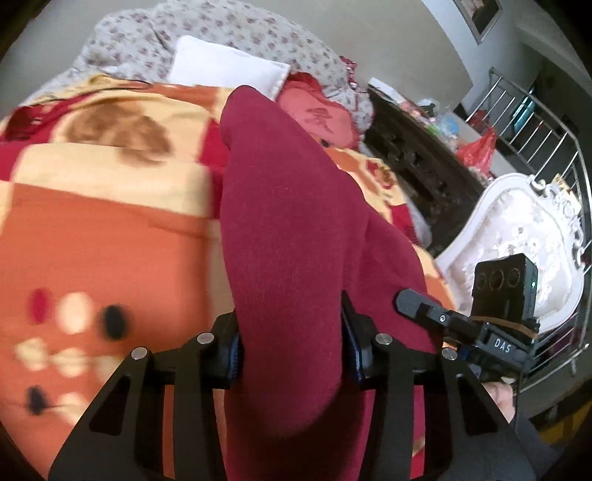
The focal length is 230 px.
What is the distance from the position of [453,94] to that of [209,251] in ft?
7.60

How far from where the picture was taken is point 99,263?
145 millimetres

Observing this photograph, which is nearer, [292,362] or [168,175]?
[292,362]

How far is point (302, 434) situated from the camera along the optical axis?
69mm

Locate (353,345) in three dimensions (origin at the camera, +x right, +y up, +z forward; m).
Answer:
(0.023, -0.039, 0.078)

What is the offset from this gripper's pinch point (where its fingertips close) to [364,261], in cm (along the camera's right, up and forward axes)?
(4.8, 2.1, 1.7)

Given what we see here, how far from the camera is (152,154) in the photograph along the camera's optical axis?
0.22m

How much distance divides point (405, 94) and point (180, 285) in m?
1.84

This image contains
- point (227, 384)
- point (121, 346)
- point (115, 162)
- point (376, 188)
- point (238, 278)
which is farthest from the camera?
point (376, 188)

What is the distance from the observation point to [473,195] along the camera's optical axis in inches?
30.06

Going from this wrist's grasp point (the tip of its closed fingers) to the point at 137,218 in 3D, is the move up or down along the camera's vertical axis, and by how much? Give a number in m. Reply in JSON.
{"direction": "up", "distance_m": 0.056}

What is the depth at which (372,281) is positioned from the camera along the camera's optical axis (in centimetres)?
14.3

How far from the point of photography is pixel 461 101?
141.9cm

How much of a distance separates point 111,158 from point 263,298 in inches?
9.11

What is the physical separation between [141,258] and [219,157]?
23.1cm

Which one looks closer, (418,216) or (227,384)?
(227,384)

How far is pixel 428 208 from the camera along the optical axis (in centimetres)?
96.0

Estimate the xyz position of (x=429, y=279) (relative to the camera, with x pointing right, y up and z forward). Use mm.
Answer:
(290, -83, 417)

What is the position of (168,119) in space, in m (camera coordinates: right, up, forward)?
(-0.194, 0.190, 0.281)

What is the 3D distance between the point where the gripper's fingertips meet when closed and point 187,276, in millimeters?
113

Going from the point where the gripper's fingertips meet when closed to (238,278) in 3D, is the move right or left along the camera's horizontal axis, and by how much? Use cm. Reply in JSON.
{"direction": "left", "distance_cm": 2.3}

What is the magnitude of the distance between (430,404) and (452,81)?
2.26 meters

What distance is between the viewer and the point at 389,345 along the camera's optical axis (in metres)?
0.07

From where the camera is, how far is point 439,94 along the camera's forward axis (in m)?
1.32

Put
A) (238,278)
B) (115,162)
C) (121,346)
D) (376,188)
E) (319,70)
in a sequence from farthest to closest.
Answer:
(319,70) → (376,188) → (115,162) → (121,346) → (238,278)

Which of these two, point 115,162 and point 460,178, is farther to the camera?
point 460,178

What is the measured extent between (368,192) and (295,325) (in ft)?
1.73
